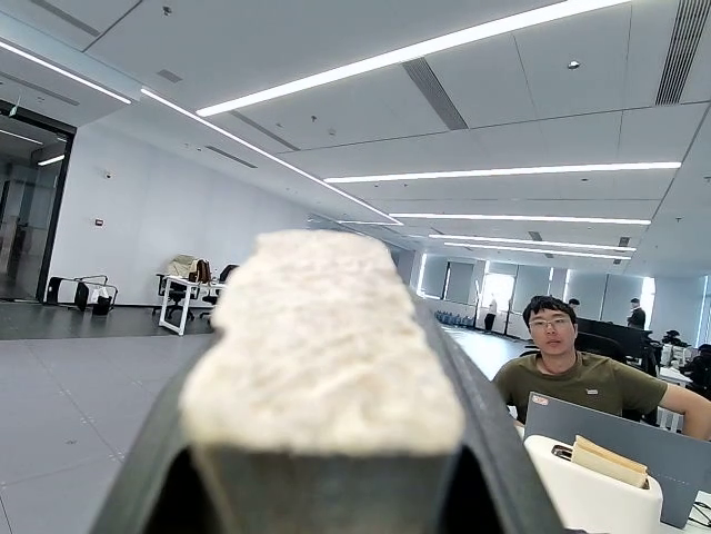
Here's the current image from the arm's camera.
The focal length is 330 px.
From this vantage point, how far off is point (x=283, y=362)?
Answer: 2.4 in
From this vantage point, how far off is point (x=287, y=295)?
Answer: 2.9 in
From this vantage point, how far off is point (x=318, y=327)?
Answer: 2.7 in
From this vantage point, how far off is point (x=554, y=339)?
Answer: 47.2 in
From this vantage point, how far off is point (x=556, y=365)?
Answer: 48.2 in
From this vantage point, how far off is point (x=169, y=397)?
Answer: 2.4 in
